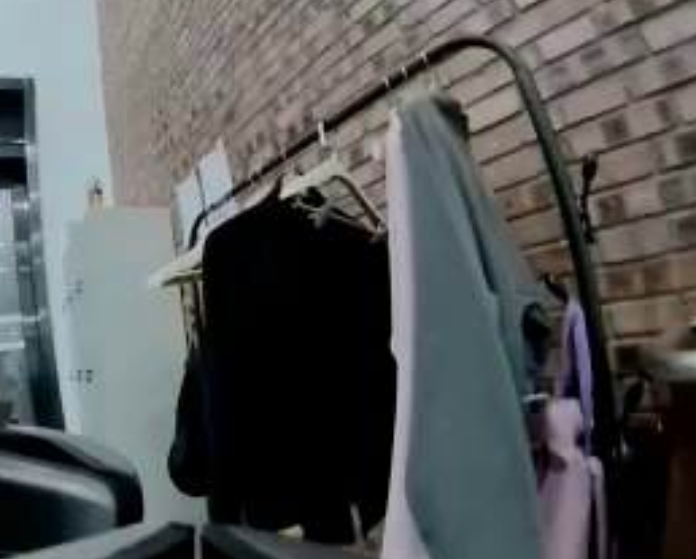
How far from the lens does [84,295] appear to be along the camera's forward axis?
62.75 inches

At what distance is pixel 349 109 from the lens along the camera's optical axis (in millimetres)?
799

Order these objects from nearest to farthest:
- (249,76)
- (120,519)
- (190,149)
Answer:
(120,519) → (249,76) → (190,149)

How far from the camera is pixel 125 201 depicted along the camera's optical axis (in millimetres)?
2311

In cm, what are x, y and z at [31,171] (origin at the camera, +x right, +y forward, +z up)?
(-199.3, 210.8, 78.9)

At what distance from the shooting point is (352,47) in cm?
105.6

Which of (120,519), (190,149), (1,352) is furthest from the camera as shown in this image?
(1,352)

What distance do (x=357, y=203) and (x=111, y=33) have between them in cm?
270.3

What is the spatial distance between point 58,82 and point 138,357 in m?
2.257

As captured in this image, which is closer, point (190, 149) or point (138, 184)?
point (190, 149)

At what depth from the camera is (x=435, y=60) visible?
2.219 ft

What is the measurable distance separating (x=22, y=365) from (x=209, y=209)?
77.55 inches

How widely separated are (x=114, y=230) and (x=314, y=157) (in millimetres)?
1233

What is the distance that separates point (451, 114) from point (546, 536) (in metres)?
0.548

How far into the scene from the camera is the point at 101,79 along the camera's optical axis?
2558 mm

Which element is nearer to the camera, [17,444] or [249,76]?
[17,444]

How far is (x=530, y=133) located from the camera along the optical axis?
0.791 m

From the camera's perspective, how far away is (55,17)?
2.378m

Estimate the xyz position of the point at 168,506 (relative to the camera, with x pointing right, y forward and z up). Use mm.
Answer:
(-752, 1545, -1034)

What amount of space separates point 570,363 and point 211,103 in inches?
59.80

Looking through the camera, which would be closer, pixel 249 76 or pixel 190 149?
pixel 249 76

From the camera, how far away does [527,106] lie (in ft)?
1.906

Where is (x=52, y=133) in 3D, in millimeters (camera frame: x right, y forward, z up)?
(-1923, 2249, 1085)
